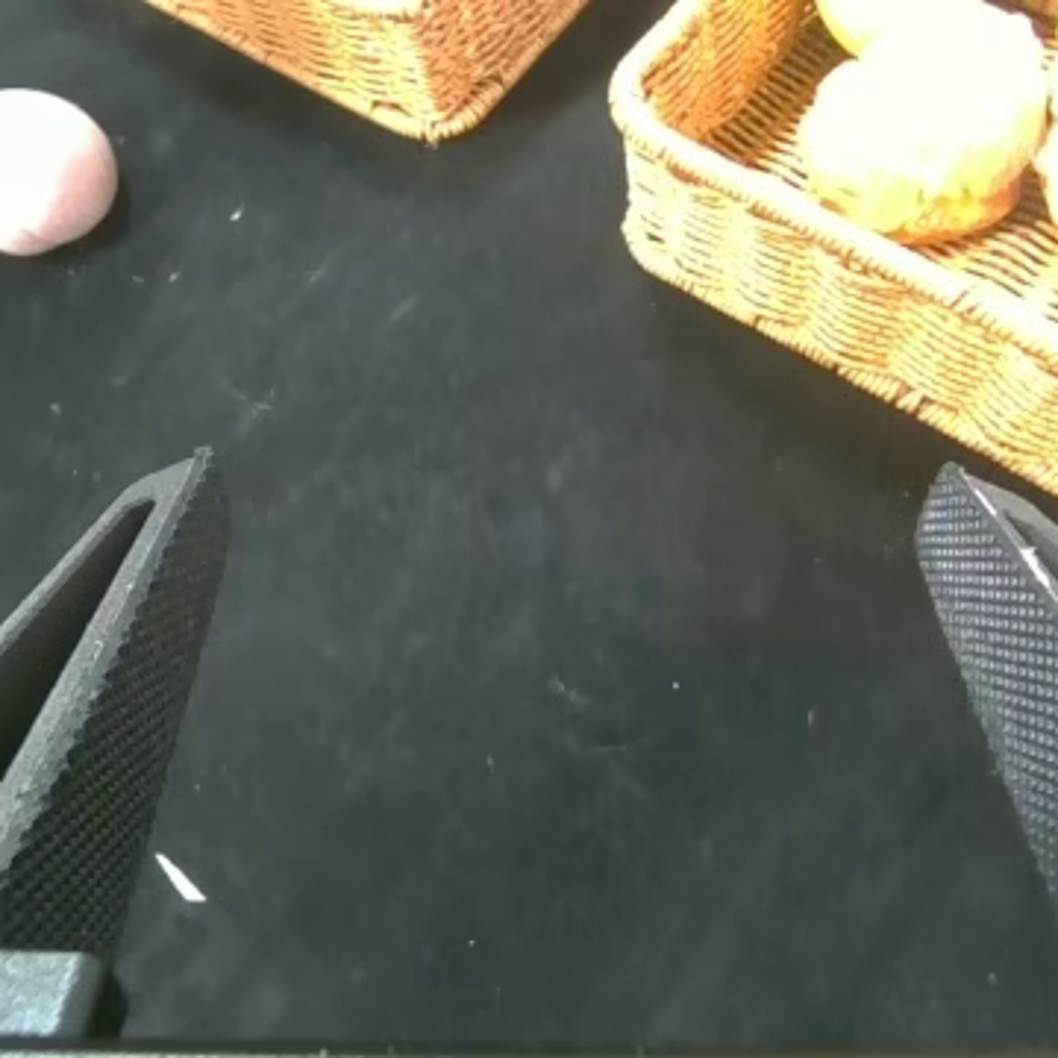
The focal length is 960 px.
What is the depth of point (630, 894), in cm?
27.7
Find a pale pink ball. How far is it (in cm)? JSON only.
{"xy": [27, 160], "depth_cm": 38.0}
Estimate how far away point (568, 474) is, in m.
0.329
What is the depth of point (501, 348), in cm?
35.2
